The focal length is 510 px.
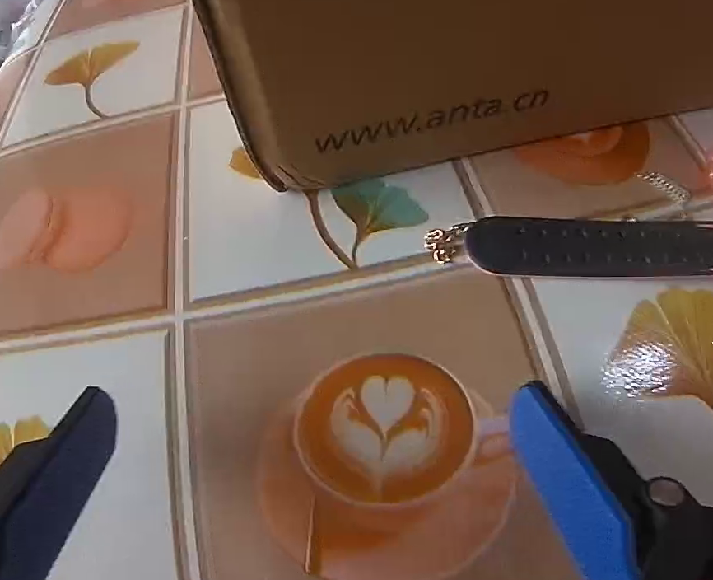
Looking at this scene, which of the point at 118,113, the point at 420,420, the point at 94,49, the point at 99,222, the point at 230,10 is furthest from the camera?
the point at 94,49

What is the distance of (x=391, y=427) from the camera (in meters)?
0.124

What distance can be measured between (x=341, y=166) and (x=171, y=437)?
95 millimetres

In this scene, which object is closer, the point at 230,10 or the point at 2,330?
the point at 230,10

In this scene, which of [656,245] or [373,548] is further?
[656,245]

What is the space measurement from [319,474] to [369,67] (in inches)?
4.14

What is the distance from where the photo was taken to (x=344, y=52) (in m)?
0.118

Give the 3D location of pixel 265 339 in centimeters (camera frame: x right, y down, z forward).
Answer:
(-2.5, 1.4, 13.9)

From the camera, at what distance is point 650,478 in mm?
109

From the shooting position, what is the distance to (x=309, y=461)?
0.121 meters

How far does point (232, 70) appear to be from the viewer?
0.116 m

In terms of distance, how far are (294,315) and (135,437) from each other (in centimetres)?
5.7

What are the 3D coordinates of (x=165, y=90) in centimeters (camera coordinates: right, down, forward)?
(-8.4, -8.8, 20.0)

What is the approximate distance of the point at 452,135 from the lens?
6.09 inches

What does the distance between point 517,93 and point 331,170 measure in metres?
0.065

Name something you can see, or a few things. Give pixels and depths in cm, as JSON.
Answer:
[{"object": "tiled-pattern worktop", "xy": [81, 232], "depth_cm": 16.1}]

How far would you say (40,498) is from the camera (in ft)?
0.235

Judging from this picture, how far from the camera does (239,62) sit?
114mm
